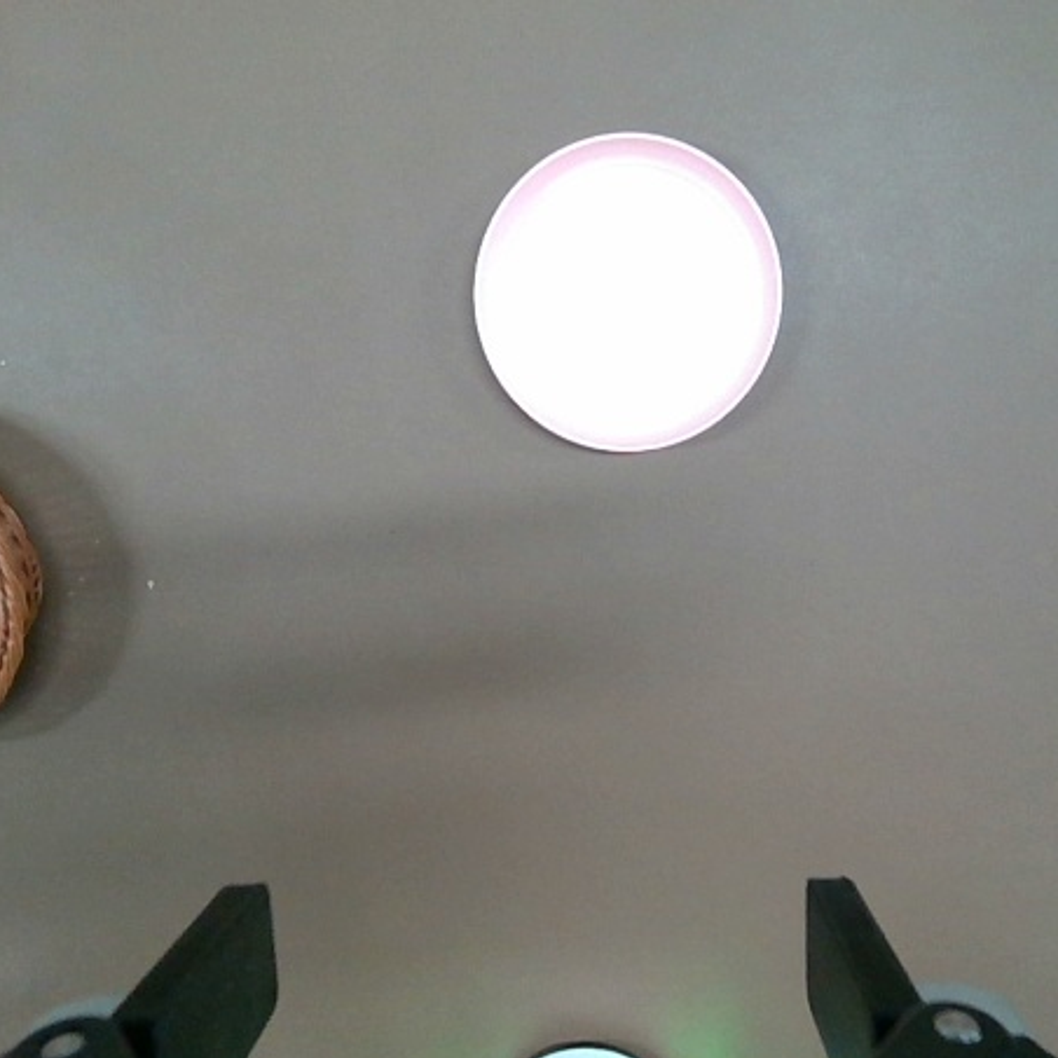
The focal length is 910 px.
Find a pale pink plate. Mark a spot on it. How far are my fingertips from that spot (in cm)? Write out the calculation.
Where the fingertips would meet: pixel (540, 895), depth: about 16.4 cm
Pale pink plate: pixel (626, 291), depth: about 58.9 cm
Ahead = object depth - fingertip depth = 58.9 - 16.4 = 42.5 cm
Right of the fingertips: about 2.8 cm
Down from the fingertips: about -23.8 cm
Straight-line distance = sqrt(ahead^2 + right^2 + down^2) = sqrt(42.5^2 + 2.8^2 + (-23.8)^2) = 48.8 cm
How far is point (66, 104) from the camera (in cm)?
57.7
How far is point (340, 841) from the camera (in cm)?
69.4
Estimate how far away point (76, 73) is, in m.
0.573
